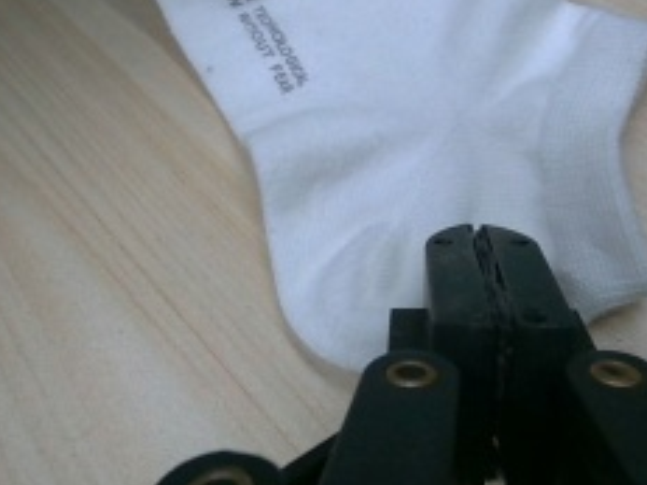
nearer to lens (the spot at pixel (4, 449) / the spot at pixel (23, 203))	the spot at pixel (4, 449)
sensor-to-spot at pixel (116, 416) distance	12 cm
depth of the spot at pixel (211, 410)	12 cm
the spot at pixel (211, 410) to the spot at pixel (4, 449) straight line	4 cm
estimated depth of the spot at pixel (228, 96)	14 cm
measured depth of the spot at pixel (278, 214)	11 cm
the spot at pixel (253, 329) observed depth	12 cm
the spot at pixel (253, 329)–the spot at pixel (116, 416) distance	3 cm
